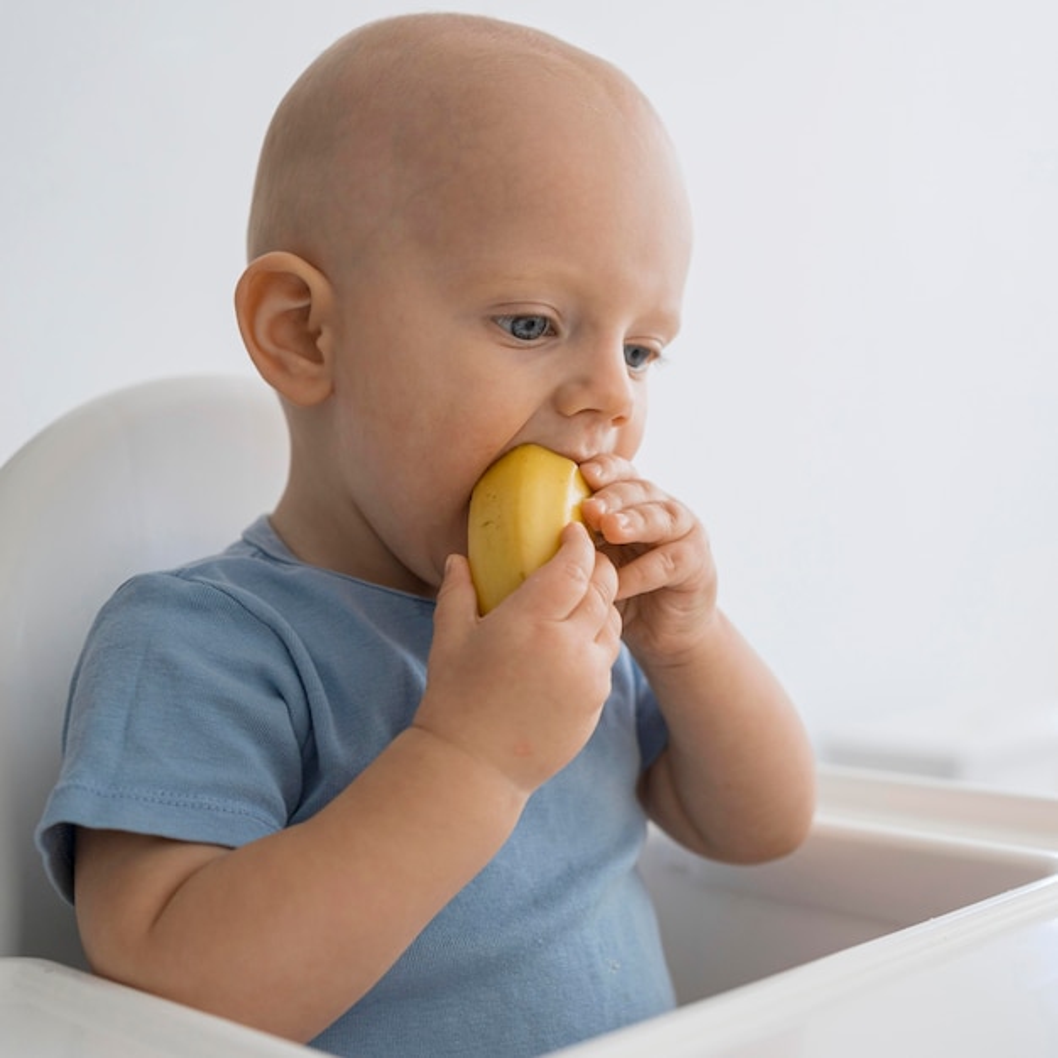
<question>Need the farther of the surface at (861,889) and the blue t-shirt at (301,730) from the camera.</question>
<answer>the surface at (861,889)</answer>
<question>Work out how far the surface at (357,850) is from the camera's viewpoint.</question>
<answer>66.8 cm</answer>
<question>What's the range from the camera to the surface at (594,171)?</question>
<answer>76.2 cm</answer>
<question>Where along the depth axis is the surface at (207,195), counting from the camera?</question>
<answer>102.9 cm</answer>
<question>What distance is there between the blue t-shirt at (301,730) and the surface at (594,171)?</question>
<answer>20.4 cm</answer>
